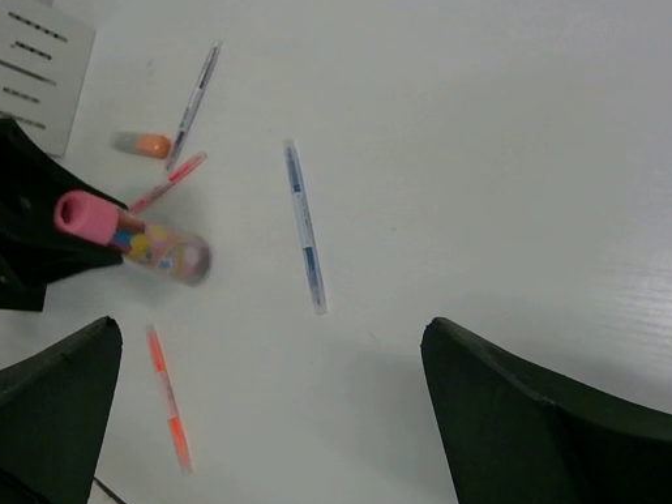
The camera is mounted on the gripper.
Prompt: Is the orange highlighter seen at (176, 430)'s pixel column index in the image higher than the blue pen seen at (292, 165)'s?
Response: no

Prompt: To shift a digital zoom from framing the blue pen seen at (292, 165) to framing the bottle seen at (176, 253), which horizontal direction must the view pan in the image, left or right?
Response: left

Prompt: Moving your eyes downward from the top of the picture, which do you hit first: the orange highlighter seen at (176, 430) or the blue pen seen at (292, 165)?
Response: the blue pen

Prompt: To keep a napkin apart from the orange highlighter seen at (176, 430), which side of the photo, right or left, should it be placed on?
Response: right

